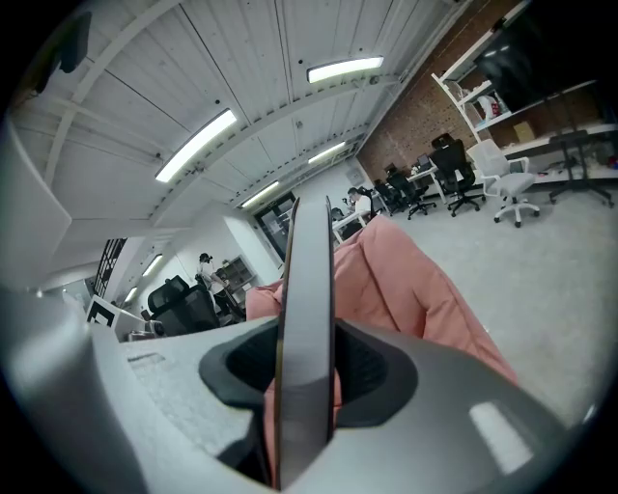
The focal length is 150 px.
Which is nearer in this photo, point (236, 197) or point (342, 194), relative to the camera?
point (236, 197)

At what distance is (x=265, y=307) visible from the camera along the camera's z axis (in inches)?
20.33

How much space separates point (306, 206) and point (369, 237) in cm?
40.0

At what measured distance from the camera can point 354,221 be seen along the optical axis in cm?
277.6

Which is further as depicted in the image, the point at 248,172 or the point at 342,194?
the point at 342,194

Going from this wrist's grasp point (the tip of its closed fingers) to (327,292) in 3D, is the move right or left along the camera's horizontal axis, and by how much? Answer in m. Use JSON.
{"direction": "right", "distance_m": 0.019}

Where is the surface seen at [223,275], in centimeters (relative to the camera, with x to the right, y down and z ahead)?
(-217.6, 74.0, 331.9)

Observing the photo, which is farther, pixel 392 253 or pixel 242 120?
pixel 242 120

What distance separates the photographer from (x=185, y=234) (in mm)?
3237

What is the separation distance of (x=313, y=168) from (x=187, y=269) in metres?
4.93

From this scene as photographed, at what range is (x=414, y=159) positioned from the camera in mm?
2941

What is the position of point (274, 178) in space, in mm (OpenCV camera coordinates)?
(-1012, -1974, 3909)

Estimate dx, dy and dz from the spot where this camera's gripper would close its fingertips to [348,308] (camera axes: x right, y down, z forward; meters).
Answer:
(0.135, 0.155, 0.349)

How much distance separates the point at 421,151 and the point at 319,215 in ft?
14.09

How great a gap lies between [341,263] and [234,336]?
43.9cm

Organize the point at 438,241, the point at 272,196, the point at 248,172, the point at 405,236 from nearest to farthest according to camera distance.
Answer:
1. the point at 405,236
2. the point at 438,241
3. the point at 248,172
4. the point at 272,196

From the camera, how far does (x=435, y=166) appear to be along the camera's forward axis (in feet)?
6.87

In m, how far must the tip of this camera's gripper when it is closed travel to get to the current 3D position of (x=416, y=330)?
0.40

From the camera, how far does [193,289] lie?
2.975 feet

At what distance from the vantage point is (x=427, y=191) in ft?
9.26

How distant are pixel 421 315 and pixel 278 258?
4508 mm

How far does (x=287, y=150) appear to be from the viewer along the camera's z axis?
3.22 metres

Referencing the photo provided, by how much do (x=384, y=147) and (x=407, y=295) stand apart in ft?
16.36

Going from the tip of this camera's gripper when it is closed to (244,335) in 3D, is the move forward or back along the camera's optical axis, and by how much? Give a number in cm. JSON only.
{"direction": "back", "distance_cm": 3.4}

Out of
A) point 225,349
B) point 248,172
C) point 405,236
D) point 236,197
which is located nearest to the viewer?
point 225,349

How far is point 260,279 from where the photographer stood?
338.0 centimetres

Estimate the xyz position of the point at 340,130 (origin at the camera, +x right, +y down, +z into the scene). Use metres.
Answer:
(0.884, -3.346, 3.506)
